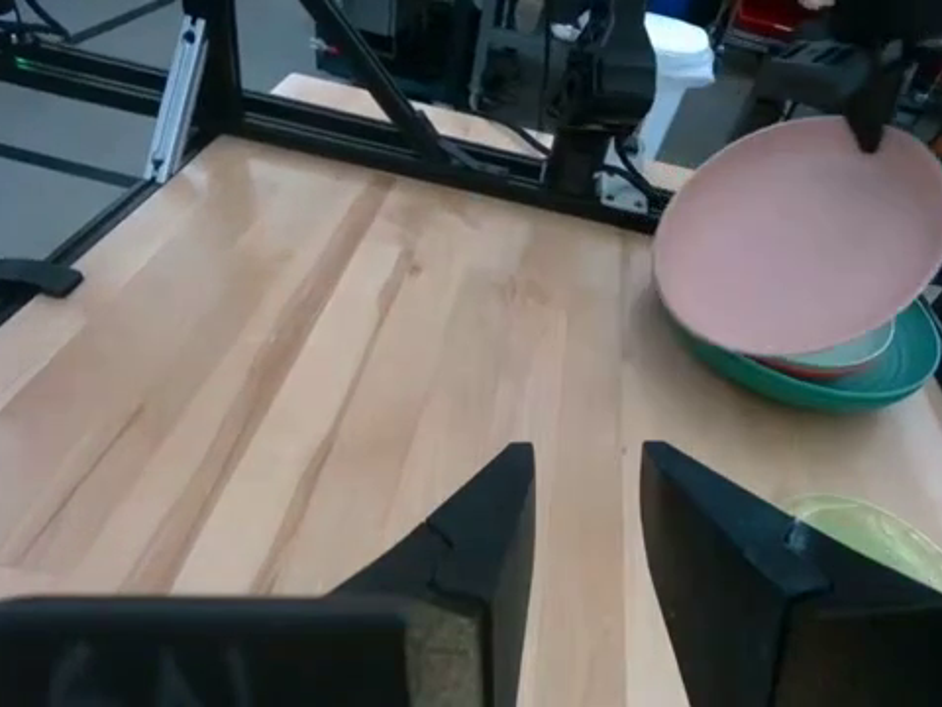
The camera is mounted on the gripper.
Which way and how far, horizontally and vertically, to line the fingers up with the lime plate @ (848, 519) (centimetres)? Right 21.4 cm, then down 20.1 cm
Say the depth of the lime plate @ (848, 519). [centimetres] About 43.5 cm
